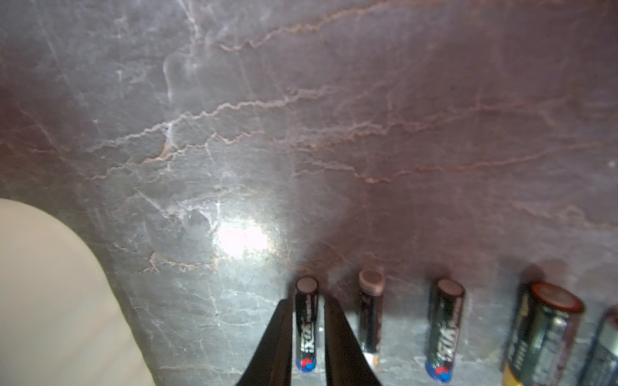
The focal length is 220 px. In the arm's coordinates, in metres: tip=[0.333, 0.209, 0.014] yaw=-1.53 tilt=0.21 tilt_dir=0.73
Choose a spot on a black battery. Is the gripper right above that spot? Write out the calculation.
Black battery: pixel (306, 334)
Spot straight below the gripper: (306, 312)
Gap right in the image ≈ 0.001 m
Gap up in the image ≈ -0.005 m
Image right, in the arm's axes = (cos(yaw), sin(yaw)) = (cos(-1.53), sin(-1.53)) = (0.041, -0.999)
Image up, in the arm's axes = (-sin(yaw), cos(yaw)) = (0.999, 0.041)
Move = gap right × image right + gap up × image up = 0.001 × (0.041, -0.999) + (-0.005) × (0.999, 0.041) = (-0.005, -0.001) m
New position = tip + move = (0.333, 0.209) + (-0.005, -0.001) = (0.328, 0.208) m
Length of the move = √((-0.005)² + (-0.001)²) = 0.005 m
Lined up (within 0.02 m)? 0.005 < 0.02, so yes
